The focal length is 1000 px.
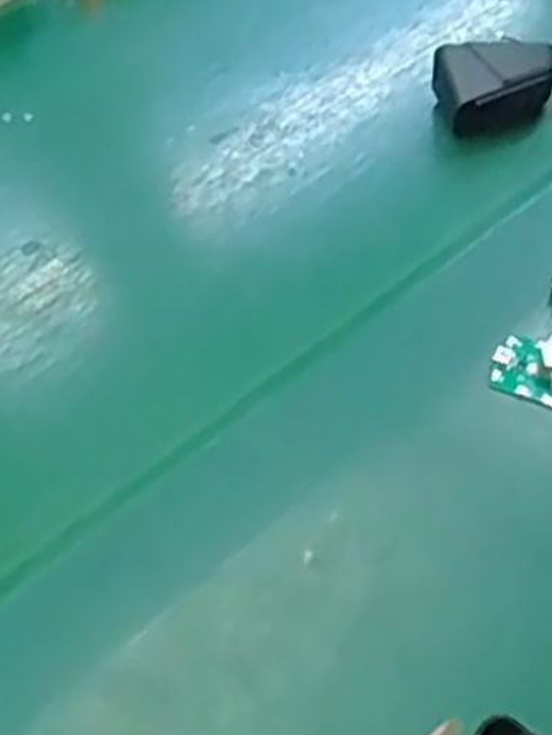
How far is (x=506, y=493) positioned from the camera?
1.372 ft

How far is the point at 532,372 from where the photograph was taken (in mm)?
449

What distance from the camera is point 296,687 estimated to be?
380 mm

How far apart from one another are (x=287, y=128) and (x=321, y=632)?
0.312m

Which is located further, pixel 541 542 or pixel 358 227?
pixel 358 227

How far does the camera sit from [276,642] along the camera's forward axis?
15.30 inches

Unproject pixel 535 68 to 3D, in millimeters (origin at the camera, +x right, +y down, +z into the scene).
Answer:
(144, -166, 543)

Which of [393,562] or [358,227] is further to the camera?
[358,227]

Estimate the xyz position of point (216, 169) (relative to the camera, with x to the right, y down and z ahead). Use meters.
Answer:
(-0.035, -0.115, 0.577)

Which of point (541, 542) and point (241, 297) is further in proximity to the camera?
point (241, 297)

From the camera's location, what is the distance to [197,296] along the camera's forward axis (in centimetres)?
56.0

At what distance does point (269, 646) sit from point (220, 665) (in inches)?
0.78

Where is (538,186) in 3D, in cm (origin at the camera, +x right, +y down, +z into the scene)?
(14.2, -9.8, 53.3)

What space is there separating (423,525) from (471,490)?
26 mm

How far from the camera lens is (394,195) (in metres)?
0.549

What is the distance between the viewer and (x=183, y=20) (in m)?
0.743

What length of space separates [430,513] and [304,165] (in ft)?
0.785

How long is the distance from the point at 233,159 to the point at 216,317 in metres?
0.098

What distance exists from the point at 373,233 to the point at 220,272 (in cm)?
8.9

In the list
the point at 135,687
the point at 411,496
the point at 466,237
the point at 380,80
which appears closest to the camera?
the point at 135,687

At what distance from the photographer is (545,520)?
0.411 m

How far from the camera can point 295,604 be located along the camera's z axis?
396 millimetres

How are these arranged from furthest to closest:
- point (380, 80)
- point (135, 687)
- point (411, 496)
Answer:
1. point (380, 80)
2. point (411, 496)
3. point (135, 687)
